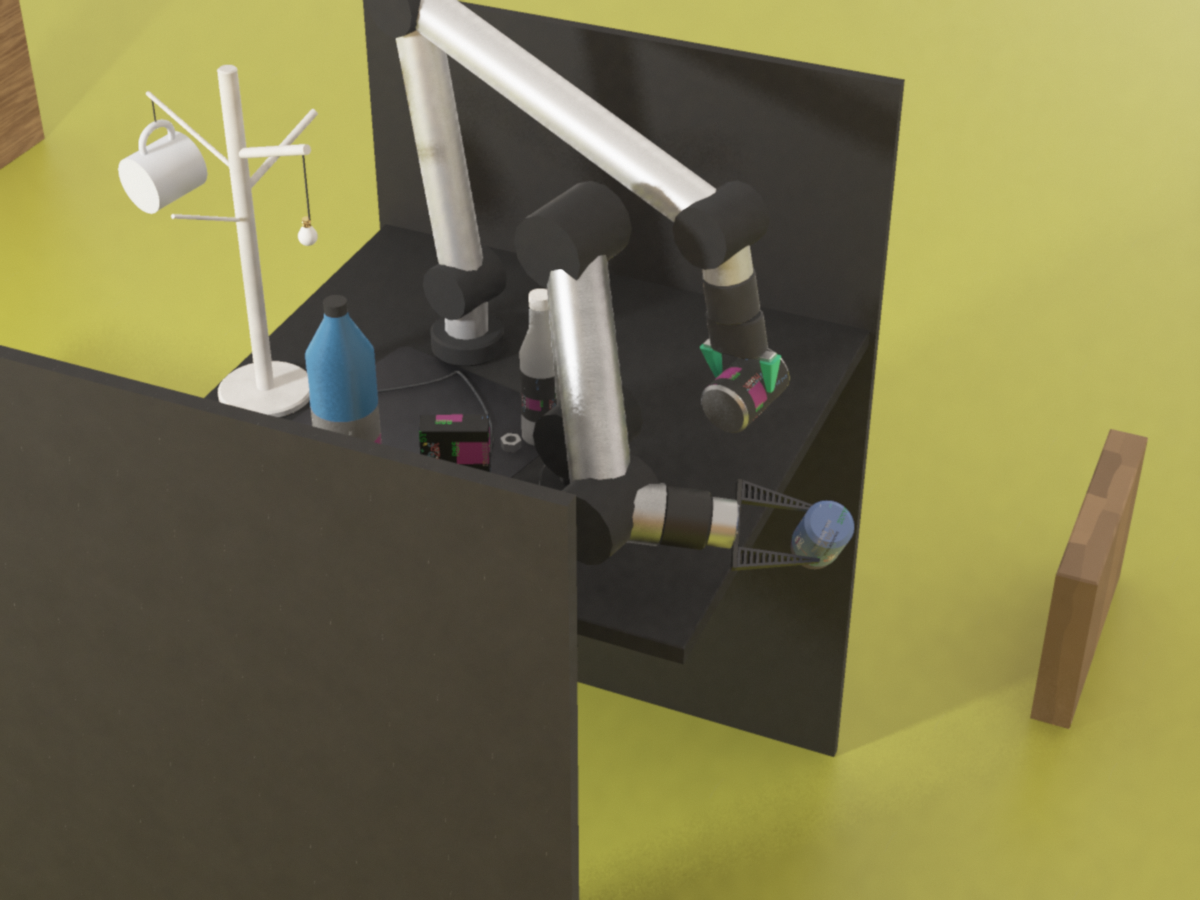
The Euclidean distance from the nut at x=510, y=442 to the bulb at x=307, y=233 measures 0.41 meters.
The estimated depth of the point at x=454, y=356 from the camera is 2.89 meters.
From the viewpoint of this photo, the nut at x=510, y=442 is 2.74 meters away.
